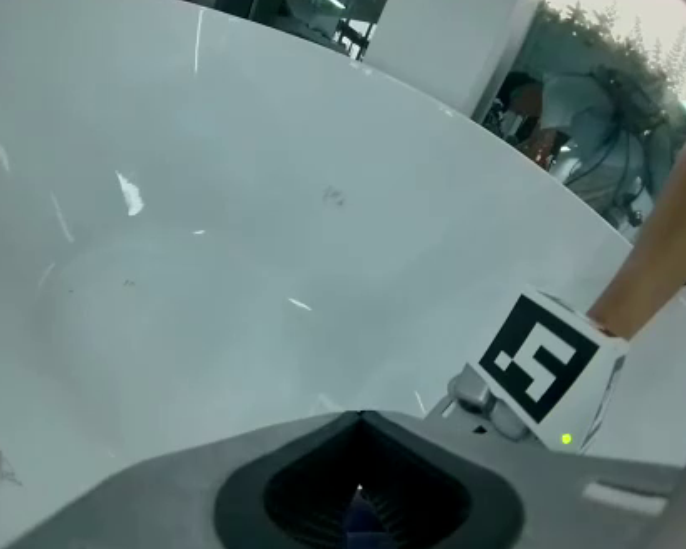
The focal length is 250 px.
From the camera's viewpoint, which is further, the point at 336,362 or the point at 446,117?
the point at 336,362

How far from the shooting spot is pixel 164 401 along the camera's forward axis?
0.335 meters

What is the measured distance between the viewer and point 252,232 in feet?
1.653

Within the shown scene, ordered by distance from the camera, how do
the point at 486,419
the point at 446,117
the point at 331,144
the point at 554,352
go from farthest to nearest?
the point at 331,144 > the point at 446,117 > the point at 486,419 > the point at 554,352

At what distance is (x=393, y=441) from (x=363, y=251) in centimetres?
37.5

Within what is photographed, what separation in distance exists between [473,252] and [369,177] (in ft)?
0.669

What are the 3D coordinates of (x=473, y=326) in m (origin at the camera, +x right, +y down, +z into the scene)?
(0.208, 0.082, 0.367)

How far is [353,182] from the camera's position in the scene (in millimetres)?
418

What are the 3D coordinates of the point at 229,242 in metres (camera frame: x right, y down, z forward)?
(-0.237, -0.068, 0.507)

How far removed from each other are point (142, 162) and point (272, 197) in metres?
0.287

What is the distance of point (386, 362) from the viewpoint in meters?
0.428

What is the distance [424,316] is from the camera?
40.4cm

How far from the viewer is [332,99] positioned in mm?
377

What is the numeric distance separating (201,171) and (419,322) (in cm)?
53.0

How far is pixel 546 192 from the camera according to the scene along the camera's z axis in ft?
0.913

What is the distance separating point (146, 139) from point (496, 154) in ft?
2.066

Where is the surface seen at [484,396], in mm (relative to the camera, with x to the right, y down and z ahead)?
(87, 75, 130)

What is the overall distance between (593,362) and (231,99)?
62.0cm

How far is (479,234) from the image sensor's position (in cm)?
33.9

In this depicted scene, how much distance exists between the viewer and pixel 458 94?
354 mm

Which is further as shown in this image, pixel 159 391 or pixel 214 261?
pixel 214 261

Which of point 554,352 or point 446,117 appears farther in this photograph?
point 446,117

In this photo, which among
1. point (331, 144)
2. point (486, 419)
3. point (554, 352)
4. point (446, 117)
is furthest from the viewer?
point (331, 144)
